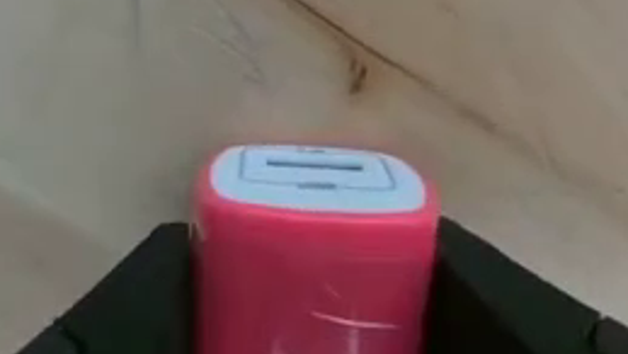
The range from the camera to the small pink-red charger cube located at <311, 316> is 9.4 centimeters.
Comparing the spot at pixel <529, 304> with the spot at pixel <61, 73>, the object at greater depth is the spot at pixel <61, 73>.
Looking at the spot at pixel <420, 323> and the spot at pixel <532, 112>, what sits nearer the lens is the spot at pixel <420, 323>.
